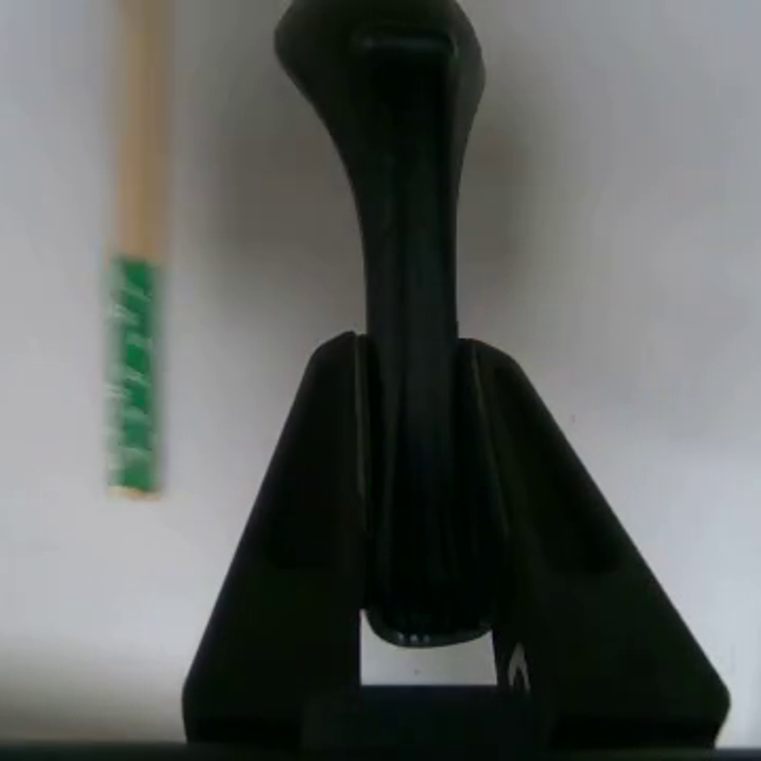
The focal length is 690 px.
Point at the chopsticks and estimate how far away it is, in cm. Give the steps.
Location: (136, 318)
Edge pixels: (112, 248), (165, 249)
Size in pixels = sqrt((165 - 112)^2 + (249 - 248)^2) = 53 px
Actual size ≈ 1.6 cm
Distance = focal length * actual size / size in pixels = 690 * 1.6 / 53 = 20.8 cm
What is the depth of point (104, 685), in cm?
22.5
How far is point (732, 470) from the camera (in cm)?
20.1
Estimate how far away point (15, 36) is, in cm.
20.4
